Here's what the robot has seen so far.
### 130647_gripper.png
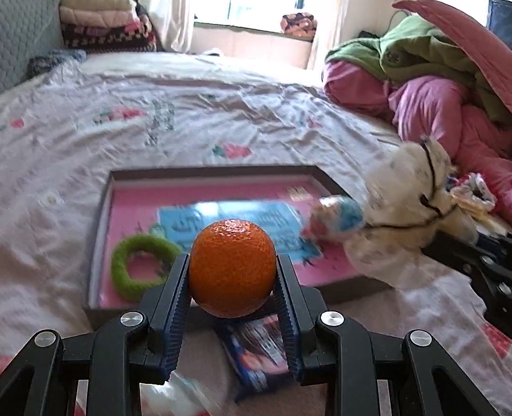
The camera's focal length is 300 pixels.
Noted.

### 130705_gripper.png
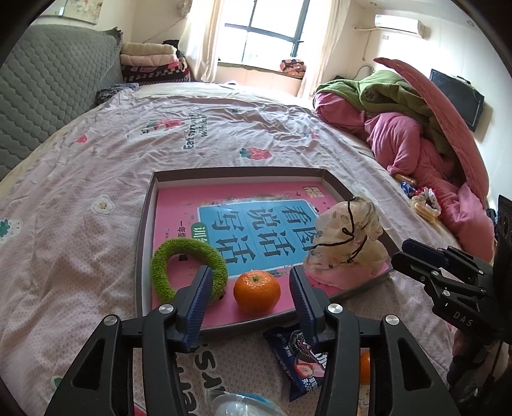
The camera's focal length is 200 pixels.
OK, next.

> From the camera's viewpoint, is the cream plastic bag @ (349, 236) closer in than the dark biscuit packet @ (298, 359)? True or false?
false
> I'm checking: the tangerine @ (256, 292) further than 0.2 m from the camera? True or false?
false
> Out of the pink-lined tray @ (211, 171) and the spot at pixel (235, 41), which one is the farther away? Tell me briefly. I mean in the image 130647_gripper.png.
Probably the spot at pixel (235, 41).
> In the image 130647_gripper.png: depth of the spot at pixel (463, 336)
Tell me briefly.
It's 0.229 m away.
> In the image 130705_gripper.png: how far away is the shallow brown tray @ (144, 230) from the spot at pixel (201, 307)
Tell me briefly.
Roughly 0.142 m.
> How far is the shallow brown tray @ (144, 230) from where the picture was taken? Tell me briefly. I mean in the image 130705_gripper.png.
0.191 m, roughly.
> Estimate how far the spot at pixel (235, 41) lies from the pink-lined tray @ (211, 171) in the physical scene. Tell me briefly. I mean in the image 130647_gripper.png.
2.729 m
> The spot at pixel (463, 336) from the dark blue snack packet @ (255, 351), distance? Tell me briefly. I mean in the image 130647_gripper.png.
It's about 0.222 m.
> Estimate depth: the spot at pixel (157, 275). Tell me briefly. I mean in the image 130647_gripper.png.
That's 0.260 m.
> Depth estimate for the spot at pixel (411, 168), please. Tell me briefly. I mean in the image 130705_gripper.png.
0.492 m from the camera.
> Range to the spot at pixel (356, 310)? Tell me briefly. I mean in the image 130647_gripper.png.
Roughly 0.259 m from the viewpoint.
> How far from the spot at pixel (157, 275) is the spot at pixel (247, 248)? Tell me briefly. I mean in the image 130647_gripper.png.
Roughly 0.184 m.
